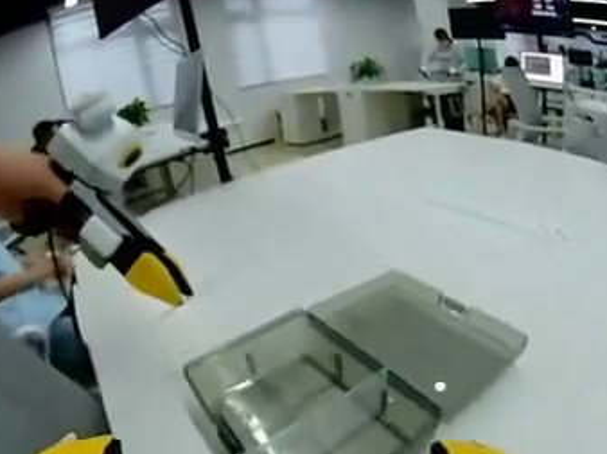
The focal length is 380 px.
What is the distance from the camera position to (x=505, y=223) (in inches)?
20.72

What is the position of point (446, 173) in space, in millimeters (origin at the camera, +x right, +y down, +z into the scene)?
(308, -122, 780)

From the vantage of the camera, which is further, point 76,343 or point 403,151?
point 403,151

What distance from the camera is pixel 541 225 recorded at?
50.8 centimetres

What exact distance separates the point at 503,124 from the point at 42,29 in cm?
585.1

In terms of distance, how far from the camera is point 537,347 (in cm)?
28.8

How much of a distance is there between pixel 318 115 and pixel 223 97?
4.365ft

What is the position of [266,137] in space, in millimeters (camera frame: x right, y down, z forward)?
(-518, -1313, 5412)

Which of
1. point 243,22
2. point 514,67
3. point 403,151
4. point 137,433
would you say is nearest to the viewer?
point 137,433

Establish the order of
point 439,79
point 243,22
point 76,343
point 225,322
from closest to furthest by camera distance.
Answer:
1. point 225,322
2. point 76,343
3. point 439,79
4. point 243,22

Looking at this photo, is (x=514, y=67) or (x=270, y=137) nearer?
(x=514, y=67)

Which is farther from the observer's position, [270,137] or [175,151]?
[270,137]

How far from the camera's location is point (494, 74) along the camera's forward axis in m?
3.45

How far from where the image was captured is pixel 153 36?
4432 mm

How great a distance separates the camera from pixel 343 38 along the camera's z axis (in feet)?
18.55

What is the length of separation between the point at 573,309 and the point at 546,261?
10.4cm

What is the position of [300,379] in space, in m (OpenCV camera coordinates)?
(-0.001, 0.127, 0.301)

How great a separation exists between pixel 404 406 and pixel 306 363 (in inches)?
4.39

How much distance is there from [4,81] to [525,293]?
218.85 inches

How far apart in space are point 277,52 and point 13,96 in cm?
373.9

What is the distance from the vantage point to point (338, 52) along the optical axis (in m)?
5.66

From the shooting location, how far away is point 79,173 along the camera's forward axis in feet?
0.89

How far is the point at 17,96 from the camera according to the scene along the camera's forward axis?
12.111 feet
